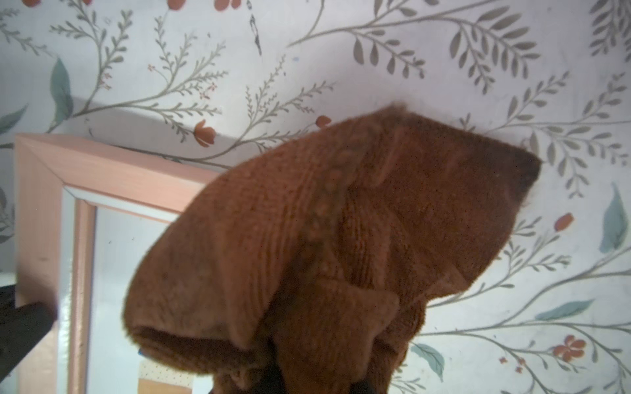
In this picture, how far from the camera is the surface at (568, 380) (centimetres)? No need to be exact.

12 centimetres or so.

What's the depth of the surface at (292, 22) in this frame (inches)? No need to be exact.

About 4 inches.

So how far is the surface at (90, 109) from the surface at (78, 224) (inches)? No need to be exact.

Around 2 inches.

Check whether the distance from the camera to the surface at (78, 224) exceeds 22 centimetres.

No.

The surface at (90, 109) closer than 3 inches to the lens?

No.

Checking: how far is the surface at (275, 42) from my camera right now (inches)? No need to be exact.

It's 4 inches away.

